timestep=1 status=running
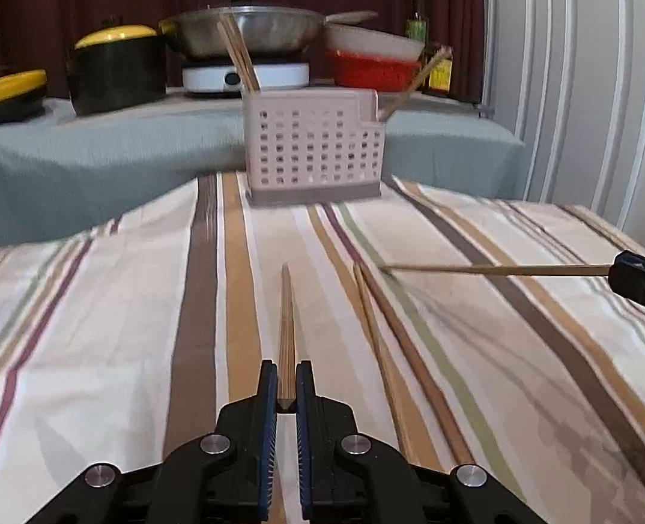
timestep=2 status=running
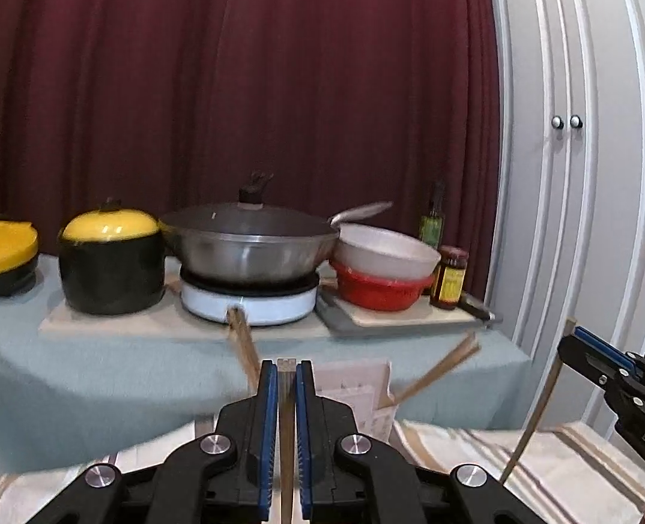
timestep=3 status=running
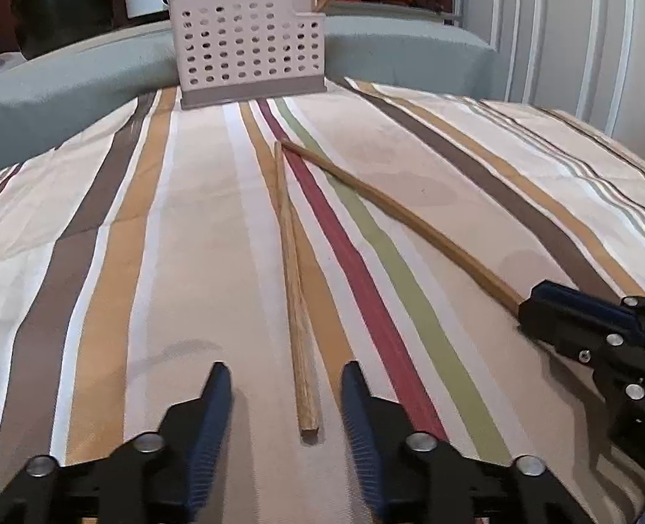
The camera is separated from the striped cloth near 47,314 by 15 cm.
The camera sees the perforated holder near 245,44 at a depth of 37 cm.
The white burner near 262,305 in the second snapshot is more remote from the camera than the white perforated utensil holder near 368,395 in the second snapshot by 17 cm.
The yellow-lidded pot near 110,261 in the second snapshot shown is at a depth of 55 cm.
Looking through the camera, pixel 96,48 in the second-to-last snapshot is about 76 cm away.
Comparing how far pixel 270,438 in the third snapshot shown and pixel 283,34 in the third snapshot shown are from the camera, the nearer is pixel 270,438 in the third snapshot shown.
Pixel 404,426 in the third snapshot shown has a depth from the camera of 9 cm.
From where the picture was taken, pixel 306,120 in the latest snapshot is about 36 cm away.
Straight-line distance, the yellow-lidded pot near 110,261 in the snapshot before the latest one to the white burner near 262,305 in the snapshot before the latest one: 27 cm.
